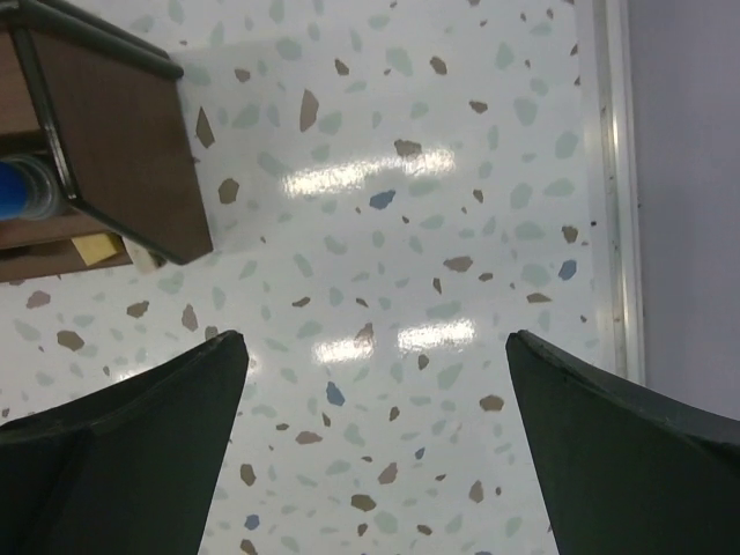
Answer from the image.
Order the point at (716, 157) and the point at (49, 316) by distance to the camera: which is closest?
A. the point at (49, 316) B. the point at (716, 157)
B. the point at (716, 157)
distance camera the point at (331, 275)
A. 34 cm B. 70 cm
A. 34 cm
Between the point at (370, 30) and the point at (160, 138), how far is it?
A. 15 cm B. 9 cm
A. 15 cm
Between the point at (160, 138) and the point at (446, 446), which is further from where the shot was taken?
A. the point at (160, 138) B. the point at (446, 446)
B. the point at (446, 446)
